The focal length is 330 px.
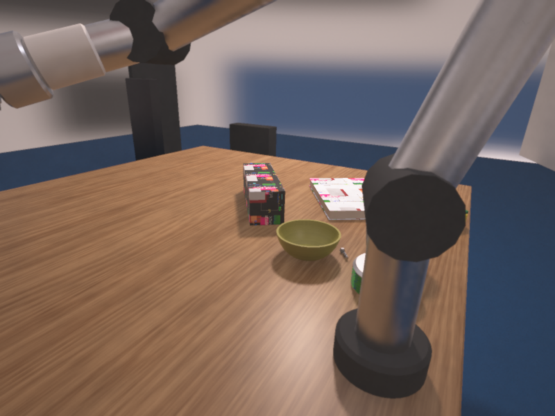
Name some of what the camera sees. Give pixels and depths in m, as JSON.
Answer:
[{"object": "box", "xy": [263, 195], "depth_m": 0.608}, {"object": "bowl", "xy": [308, 237], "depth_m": 0.560}]

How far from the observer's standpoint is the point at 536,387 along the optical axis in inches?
41.31

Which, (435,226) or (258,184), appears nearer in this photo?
(435,226)

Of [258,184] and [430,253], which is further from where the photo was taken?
[258,184]

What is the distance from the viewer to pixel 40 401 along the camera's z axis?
0.282 m

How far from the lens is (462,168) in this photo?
0.233m

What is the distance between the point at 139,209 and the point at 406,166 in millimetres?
585

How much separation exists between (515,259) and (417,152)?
6.584 ft

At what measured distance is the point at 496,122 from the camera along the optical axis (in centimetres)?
22.2

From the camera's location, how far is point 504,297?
1.491 m

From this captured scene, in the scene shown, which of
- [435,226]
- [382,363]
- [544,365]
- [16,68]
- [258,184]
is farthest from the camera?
[544,365]

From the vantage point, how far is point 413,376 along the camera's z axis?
283mm

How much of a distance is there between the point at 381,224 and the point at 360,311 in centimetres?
10.5

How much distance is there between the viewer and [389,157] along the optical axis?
11.32 inches

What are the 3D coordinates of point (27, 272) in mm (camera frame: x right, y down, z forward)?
(-349, 89, 463)

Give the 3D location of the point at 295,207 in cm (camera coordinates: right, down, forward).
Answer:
(3.9, -0.1, 72.3)

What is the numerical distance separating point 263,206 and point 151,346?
328 mm

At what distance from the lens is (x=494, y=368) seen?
1.114 metres
